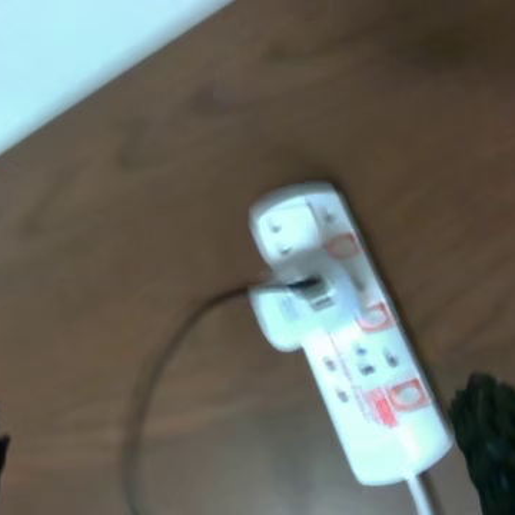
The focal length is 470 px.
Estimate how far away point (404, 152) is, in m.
0.346
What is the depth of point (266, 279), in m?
0.379
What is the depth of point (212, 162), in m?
0.413
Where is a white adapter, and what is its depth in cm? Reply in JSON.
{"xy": [332, 319], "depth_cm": 29.8}
